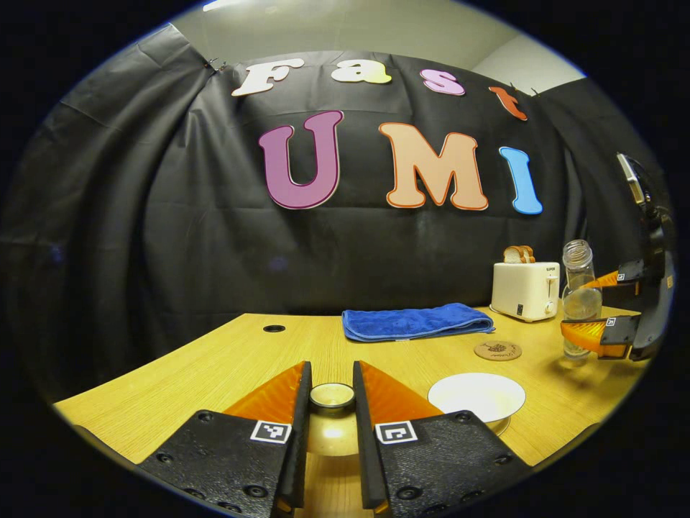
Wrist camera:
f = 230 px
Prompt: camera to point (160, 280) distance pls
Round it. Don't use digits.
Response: forty-eight centimetres

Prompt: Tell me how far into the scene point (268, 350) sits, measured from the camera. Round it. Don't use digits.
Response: thirty-six centimetres

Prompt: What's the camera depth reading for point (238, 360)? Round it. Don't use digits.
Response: thirty-one centimetres

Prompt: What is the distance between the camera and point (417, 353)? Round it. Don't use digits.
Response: thirty-five centimetres

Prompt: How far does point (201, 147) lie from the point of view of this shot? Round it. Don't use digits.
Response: fifty-five centimetres

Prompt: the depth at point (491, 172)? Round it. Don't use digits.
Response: fifty-eight centimetres

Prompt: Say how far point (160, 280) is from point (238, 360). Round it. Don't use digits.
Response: forty centimetres

